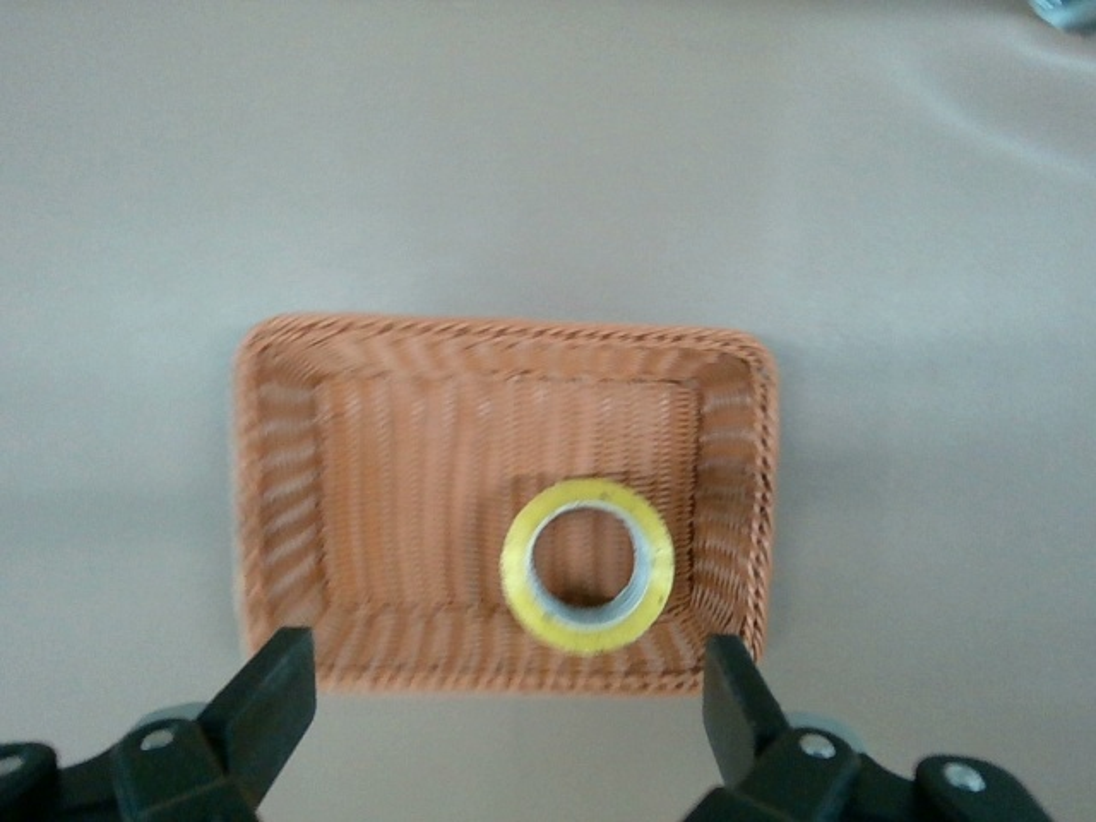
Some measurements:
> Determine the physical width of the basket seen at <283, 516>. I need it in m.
0.243
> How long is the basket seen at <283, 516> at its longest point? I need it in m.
0.343
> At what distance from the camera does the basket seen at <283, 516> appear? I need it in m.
0.444
